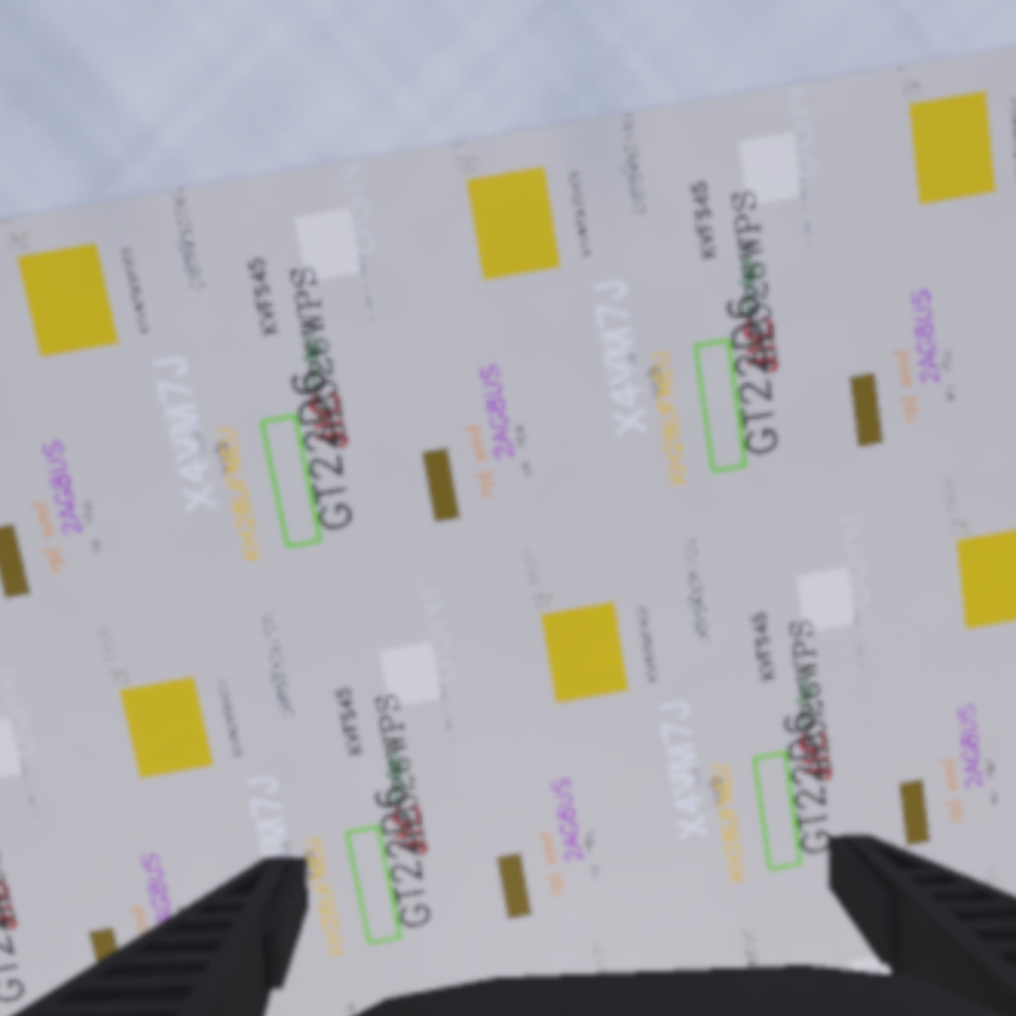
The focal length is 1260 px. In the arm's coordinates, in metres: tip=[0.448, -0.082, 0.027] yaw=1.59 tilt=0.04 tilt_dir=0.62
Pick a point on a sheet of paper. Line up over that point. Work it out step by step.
Sheet of paper: pixel (457, 564)
Going straight down, the gripper lands at: (531, 704)
Offset right in the image ≈ -0.013 m
Offset up in the image ≈ 0.029 m
Image right, in the arm's axes = (cos(yaw), sin(yaw)) = (cos(1.59), sin(1.59)) = (-0.019, 1.000)
Image up, in the arm's axes = (-sin(yaw), cos(yaw)) = (-1.000, -0.019)
Move = offset right × image right + offset up × image up = -0.013 × (-0.019, 1.000) + 0.029 × (-1.000, -0.019) = (-0.029, -0.014) m
Target = tip + move = (0.448, -0.082) + (-0.029, -0.014) = (0.419, -0.096) m
Length of the move = √((-0.029)² + (-0.014)²) = 0.032 m
Lined up already (within 0.02 m)? 0.032 ≥ 0.02, so no
